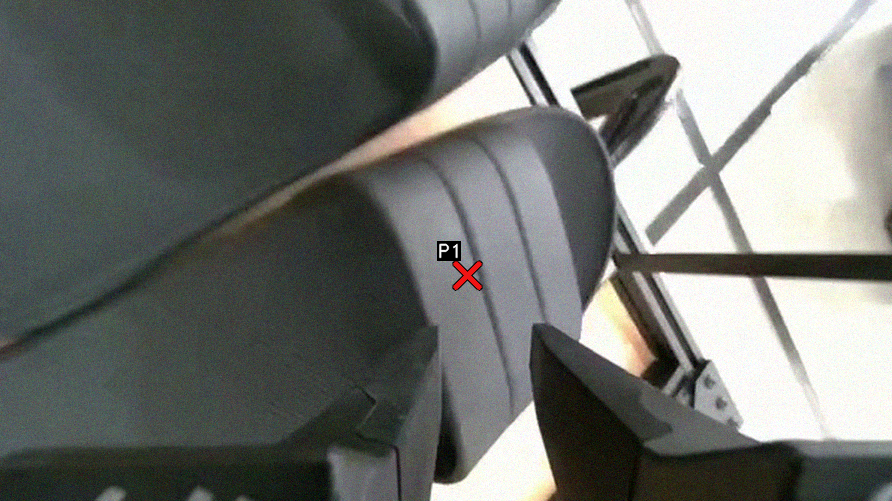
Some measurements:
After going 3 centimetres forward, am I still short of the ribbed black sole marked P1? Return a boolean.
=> true
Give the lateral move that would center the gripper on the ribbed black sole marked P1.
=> I'd say 0.3 centimetres left.
